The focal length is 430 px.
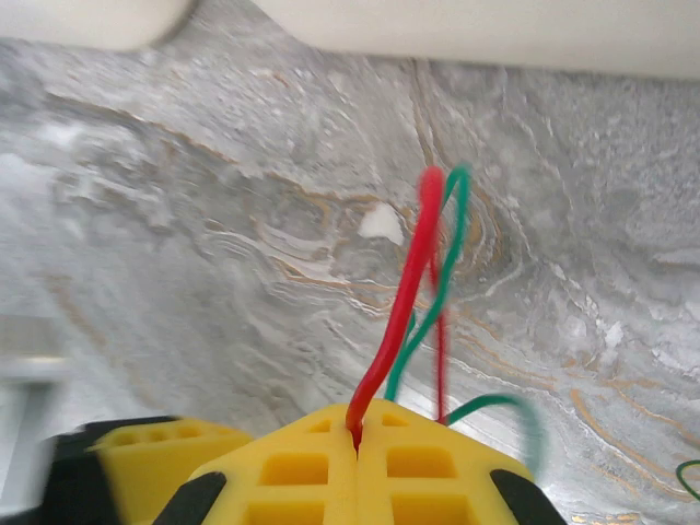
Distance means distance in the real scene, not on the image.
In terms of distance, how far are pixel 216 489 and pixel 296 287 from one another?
0.153 metres

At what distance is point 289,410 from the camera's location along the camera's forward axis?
211 mm

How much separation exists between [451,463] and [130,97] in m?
0.272

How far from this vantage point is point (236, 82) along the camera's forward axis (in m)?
0.229

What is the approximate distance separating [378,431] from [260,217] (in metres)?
0.162

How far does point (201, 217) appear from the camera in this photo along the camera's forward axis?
23.3 centimetres

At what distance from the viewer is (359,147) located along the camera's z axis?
0.203 metres

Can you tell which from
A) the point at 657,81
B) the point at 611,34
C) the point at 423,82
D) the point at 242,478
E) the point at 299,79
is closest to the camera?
the point at 242,478

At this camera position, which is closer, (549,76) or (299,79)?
(549,76)

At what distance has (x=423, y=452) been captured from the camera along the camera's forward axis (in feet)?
0.234

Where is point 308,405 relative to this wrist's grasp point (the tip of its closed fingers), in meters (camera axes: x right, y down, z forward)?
(-0.022, 0.034, 0.114)

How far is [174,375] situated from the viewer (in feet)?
0.774

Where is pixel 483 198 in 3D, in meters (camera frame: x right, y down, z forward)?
(0.057, -0.028, 0.183)

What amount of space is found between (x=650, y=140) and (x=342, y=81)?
134 mm

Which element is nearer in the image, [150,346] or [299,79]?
[299,79]

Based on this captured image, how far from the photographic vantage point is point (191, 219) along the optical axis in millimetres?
236

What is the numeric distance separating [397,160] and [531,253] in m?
0.071

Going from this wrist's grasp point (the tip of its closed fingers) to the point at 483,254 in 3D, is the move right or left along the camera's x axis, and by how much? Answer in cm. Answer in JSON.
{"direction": "right", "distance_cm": 5.5}

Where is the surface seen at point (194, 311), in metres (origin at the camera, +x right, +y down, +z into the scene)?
(-0.086, 0.026, 0.233)

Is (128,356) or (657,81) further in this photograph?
(128,356)

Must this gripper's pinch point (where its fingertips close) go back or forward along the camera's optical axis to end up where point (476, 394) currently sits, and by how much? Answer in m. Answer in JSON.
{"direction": "forward", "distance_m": 0.088}

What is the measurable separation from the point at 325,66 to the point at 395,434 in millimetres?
188

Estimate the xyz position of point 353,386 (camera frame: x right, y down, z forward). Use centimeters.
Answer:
(0.1, 5.8, 20.0)

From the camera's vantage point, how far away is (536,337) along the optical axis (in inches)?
6.85

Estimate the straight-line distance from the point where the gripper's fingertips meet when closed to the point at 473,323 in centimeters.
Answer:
10.3

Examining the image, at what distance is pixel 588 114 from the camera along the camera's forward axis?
0.170 metres

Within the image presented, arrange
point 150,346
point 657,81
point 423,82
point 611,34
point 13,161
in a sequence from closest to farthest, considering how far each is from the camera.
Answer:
point 611,34 < point 657,81 < point 423,82 < point 150,346 < point 13,161
